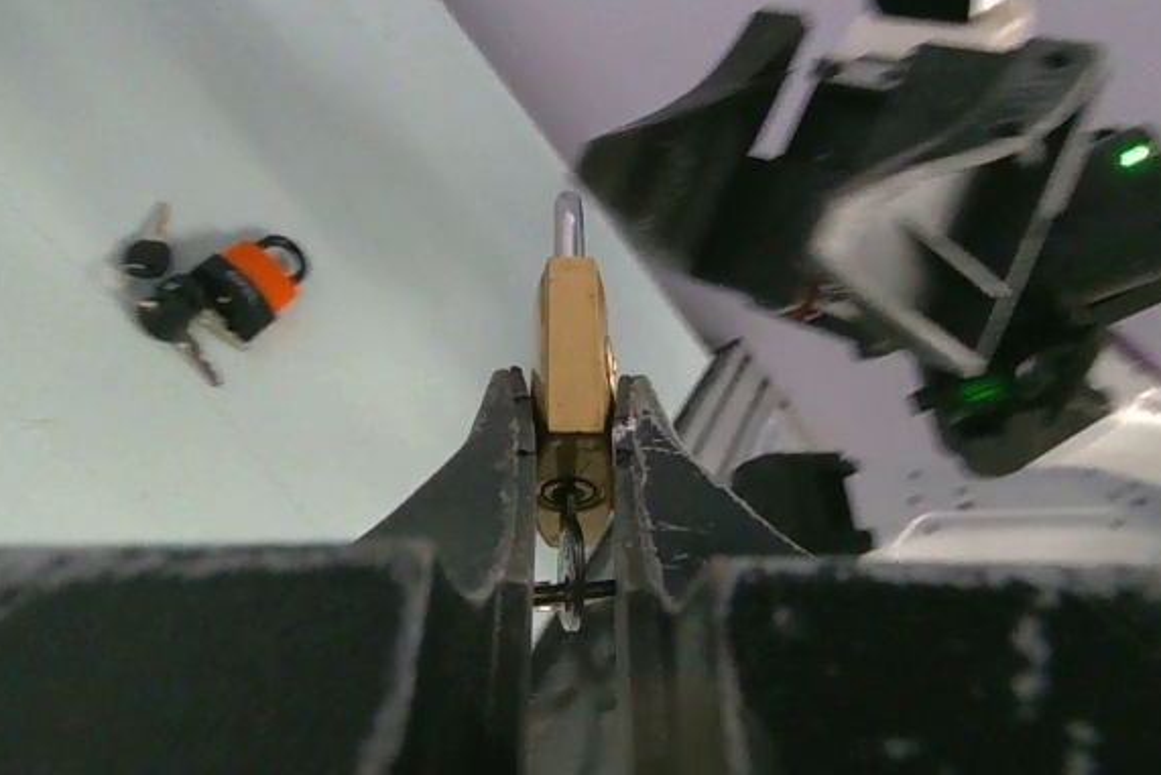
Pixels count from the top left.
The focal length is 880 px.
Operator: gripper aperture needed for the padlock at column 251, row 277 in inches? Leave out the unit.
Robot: 1.6
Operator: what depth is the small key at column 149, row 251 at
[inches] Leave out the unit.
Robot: 16.9
